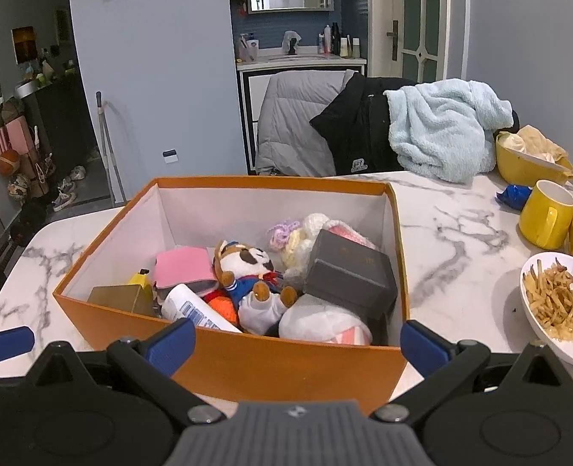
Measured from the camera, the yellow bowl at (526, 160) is 479mm away.
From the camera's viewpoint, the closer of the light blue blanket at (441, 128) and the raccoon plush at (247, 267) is the raccoon plush.
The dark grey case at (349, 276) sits 241mm from the camera.
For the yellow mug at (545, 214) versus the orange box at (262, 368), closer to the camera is the orange box.
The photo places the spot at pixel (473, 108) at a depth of 561mm.
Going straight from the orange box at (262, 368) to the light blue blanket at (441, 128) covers 579mm.
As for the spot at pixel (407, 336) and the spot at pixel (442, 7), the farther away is the spot at pixel (442, 7).
